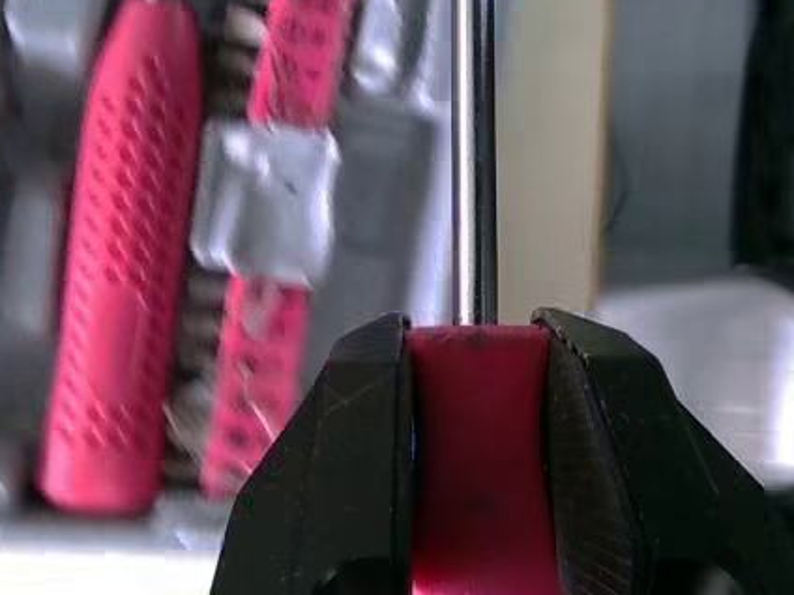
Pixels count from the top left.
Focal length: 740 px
(1) What's the actual width across the dimpled red handle located at (139, 139)?
Solution: 2.1cm
(2) Estimate how far from the lens the red bit holder located at (298, 70) is.
a. 4.7cm
b. 15.2cm
c. 8.4cm
Solution: b
(3) How long is the dimpled red handle located at (139, 139), measured along its longest visible side?
a. 3.3cm
b. 10.1cm
c. 4.8cm
d. 7.0cm
Solution: b
